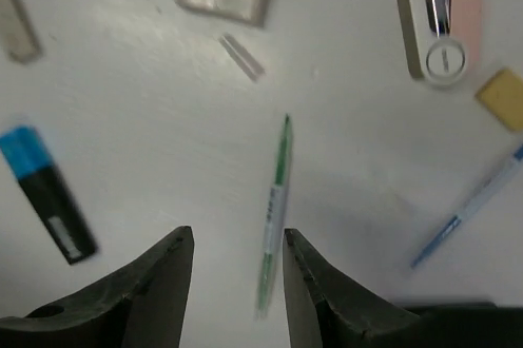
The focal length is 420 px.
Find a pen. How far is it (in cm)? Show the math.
Location: (278, 190)
Endpoints: (261, 316), (288, 115)
Span in pixels = √((288 - 261)² + (316 - 115)²) = 203 px
Actual span ≈ 14.6 cm
Depth = focal length × actual span / span in pixels = 420 × 14.6 / 203 = 30.2 cm
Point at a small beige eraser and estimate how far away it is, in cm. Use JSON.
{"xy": [4, 8], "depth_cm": 27.0}
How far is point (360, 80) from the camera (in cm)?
25.9
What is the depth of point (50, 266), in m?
0.318
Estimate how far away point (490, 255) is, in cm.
27.0
